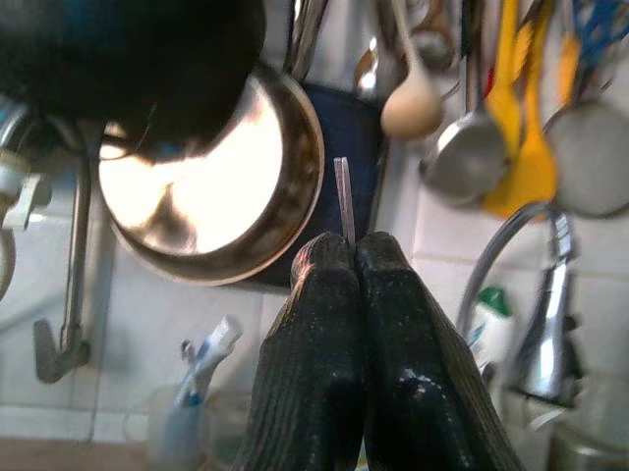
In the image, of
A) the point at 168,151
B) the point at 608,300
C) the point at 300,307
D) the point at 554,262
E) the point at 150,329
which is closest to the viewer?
the point at 300,307

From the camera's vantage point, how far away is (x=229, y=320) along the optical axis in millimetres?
428

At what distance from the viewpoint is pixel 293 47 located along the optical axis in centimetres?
48.2

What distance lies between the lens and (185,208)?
0.42 m

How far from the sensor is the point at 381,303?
6.6 cm

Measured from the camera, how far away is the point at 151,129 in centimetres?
39.1

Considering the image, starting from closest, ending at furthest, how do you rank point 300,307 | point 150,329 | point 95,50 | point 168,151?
1. point 300,307
2. point 95,50
3. point 168,151
4. point 150,329

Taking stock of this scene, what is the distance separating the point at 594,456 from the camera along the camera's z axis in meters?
0.48

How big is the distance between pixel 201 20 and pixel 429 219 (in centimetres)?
36.0

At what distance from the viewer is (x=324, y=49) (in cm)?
51.6

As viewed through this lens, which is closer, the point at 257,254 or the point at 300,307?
the point at 300,307

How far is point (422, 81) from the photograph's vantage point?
0.46 meters

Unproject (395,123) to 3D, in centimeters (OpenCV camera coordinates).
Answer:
(9.4, -12.3, 46.1)

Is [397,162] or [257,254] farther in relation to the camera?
[397,162]

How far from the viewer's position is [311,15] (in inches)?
18.59

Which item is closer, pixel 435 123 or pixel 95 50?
pixel 95 50

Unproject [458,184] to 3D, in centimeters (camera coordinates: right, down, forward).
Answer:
(17.3, -5.2, 47.7)

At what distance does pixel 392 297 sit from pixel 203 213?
377 mm

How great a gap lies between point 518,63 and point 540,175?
5.82 inches

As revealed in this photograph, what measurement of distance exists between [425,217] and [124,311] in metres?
0.41

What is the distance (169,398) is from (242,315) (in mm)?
125

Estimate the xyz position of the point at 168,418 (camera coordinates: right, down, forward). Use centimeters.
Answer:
(-16.3, 21.2, 43.4)

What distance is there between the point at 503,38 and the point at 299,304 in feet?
1.88
